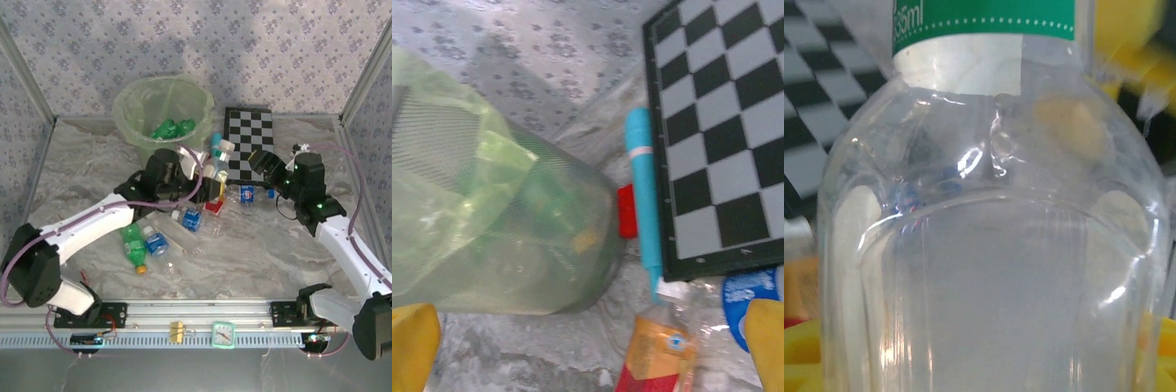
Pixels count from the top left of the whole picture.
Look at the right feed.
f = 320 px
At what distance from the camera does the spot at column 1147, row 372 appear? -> roughly 5.6 cm
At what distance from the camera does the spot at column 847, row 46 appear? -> roughly 37.5 cm
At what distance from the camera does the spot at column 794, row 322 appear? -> roughly 20.2 cm
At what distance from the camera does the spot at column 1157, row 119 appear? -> roughly 20.1 cm
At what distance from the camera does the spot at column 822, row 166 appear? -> roughly 28.4 cm
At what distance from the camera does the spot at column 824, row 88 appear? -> roughly 32.7 cm
